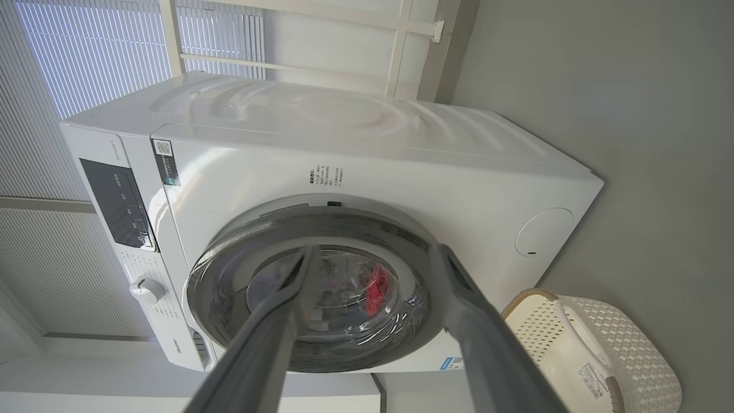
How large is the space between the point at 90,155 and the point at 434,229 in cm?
51.6

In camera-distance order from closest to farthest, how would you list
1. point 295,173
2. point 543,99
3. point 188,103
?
point 295,173
point 188,103
point 543,99

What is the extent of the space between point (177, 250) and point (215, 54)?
3.104 ft

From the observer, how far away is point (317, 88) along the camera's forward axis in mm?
700

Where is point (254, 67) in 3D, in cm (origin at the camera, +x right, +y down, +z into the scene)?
(-44.2, -55.7, 109.9)

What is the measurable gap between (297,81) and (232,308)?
36.97 inches

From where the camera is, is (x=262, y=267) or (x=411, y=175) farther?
(x=262, y=267)

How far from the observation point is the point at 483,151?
47.0 centimetres

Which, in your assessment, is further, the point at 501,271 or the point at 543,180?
the point at 501,271

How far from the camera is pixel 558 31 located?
0.561 meters

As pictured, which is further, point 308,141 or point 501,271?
point 501,271

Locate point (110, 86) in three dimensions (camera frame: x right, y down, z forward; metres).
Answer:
(-1.014, -0.478, 1.061)

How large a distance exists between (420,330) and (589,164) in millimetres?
444

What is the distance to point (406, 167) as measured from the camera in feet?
1.320

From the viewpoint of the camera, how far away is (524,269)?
1.767ft

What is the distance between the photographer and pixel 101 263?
4.753 feet

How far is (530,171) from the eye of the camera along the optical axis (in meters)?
0.426

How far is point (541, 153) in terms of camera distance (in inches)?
19.80

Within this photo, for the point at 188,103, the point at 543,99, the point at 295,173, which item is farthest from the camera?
the point at 543,99

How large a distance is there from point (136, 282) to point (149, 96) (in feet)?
1.113

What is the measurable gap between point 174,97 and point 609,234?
78.8 cm

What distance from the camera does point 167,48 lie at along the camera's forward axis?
97.7 cm

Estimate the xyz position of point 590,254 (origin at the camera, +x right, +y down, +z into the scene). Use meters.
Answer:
(0.399, 0.085, 0.477)
